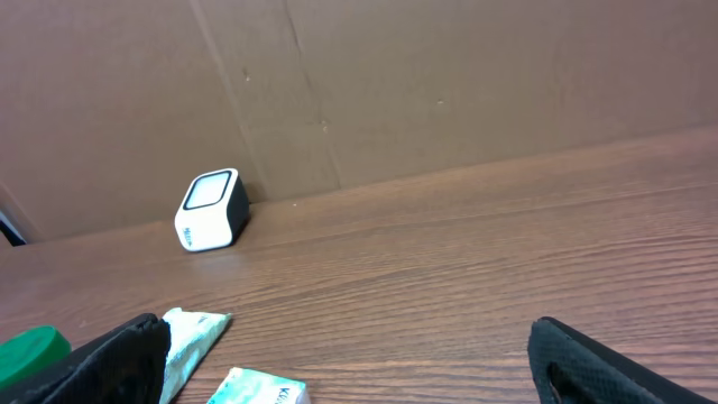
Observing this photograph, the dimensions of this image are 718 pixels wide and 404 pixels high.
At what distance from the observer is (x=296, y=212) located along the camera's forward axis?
0.615 meters

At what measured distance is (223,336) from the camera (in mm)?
386

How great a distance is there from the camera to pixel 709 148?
468 millimetres

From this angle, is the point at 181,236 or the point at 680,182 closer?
the point at 680,182

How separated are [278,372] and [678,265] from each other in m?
0.364

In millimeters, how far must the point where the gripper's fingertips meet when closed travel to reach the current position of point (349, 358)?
246

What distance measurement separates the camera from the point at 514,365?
0.273 meters

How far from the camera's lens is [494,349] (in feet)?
0.947

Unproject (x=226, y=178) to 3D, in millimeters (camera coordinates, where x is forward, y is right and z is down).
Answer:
(604, -216, -36)

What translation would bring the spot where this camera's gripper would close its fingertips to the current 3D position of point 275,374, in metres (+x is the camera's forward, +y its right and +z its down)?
(0.228, -0.071, 0.120)

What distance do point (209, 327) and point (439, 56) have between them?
18.41 inches

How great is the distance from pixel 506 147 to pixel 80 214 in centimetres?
89.2

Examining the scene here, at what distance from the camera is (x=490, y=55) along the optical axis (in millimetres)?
524

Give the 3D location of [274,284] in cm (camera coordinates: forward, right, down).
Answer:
(44.6, -10.0, 10.3)

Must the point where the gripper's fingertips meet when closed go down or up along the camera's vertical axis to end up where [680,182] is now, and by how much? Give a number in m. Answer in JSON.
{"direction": "up", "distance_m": 0.056}

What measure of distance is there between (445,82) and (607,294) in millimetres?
364

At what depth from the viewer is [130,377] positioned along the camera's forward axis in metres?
0.081

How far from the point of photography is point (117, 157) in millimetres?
713

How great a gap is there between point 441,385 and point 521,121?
0.432 metres

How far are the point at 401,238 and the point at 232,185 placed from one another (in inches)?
11.55

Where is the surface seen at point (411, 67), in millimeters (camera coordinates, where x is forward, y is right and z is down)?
(549, 84, -200)

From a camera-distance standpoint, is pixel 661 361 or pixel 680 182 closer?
pixel 661 361

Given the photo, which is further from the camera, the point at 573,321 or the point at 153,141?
the point at 153,141

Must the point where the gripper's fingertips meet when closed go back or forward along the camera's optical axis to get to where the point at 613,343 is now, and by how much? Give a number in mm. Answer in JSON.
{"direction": "forward", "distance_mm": 173}

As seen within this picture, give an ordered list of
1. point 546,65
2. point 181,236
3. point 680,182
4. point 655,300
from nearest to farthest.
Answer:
1. point 655,300
2. point 680,182
3. point 546,65
4. point 181,236

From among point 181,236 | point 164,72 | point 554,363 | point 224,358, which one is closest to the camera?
point 554,363

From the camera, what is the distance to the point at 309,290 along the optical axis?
0.419 m
